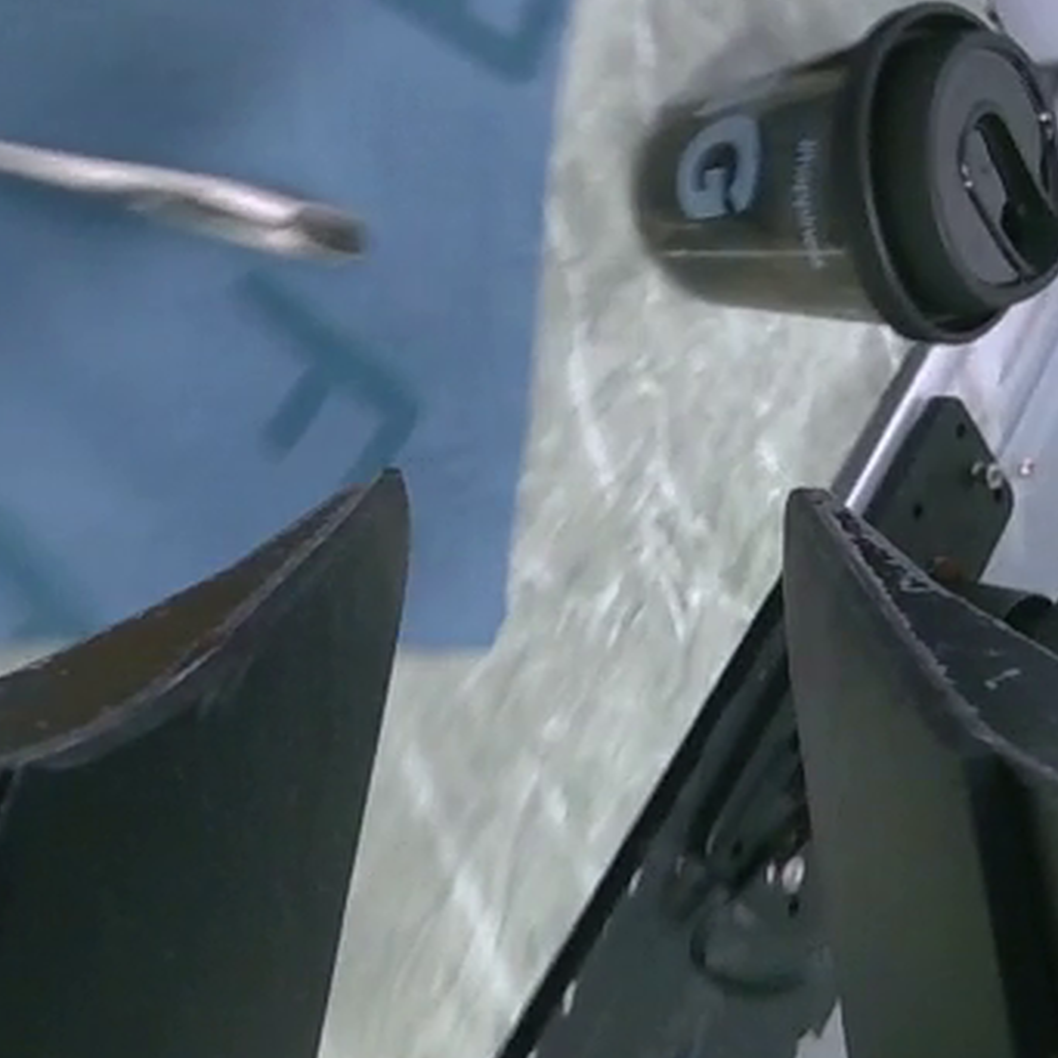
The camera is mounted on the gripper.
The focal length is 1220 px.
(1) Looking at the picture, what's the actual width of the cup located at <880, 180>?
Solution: 0.076 m
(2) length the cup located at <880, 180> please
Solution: 0.115 m
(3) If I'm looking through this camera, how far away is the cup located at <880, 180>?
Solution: 0.293 m
